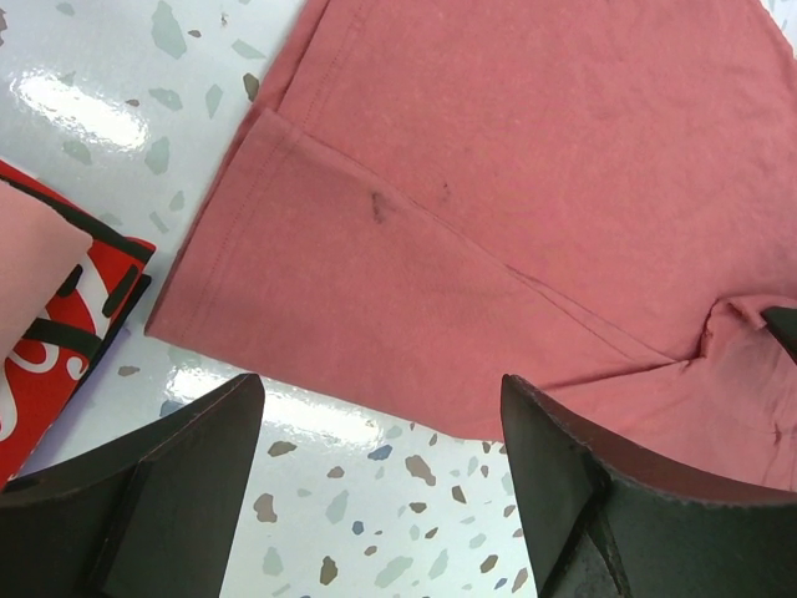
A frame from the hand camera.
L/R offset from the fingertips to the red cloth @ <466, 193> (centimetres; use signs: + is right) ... +4.5
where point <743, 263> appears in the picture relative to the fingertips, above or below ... above
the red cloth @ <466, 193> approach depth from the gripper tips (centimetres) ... 16.1
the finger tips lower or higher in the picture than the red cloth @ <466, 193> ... lower
